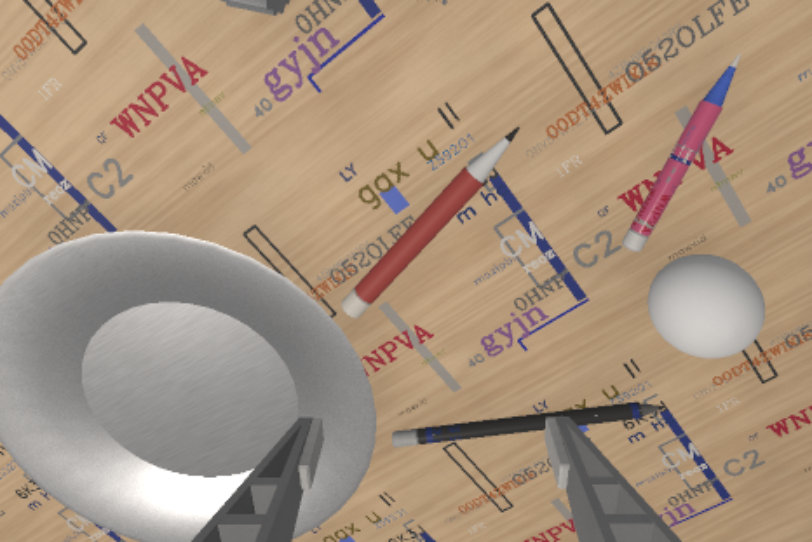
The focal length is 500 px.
> does the tool need to go right to center on the surface at x=119, y=269
Return JSON.
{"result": false}
> How much lateral travel brings the tool tip in line with the ball (millimetres)? Return JSON. Count right as positive.
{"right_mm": 105}
> Which is closer to the hand's fingertips, the marker at x=424, y=229 or the pen at x=678, y=161? Return JSON.
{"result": "marker"}
> pointing at the surface at x=206, y=457: required horizontal and vertical move
(Unit: millimetres) Return JSON. Use signs: + is right and up.
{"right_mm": -122, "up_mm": -127}
> Which way should I jog the tool to line it up with the plate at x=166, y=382, left or right? Return JSON.
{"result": "left"}
> Q: how far are the fingertips from the pen at x=520, y=424 (millimetres)? Return JSON.
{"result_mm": 149}
> how far ahead of the gripper tips is the ball along its axis
(Unit: millimetres) Return JSON.
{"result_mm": 71}
